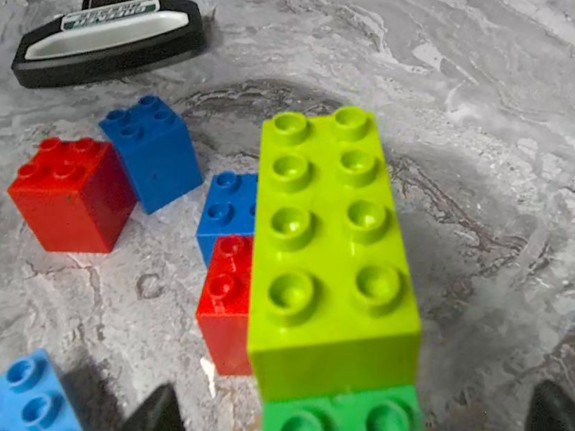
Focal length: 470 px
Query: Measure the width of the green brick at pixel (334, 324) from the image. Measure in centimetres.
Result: 3.1 centimeters.
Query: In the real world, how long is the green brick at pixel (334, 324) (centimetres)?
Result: 6.4 centimeters.
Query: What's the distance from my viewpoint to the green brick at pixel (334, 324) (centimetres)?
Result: 8.6 centimeters.
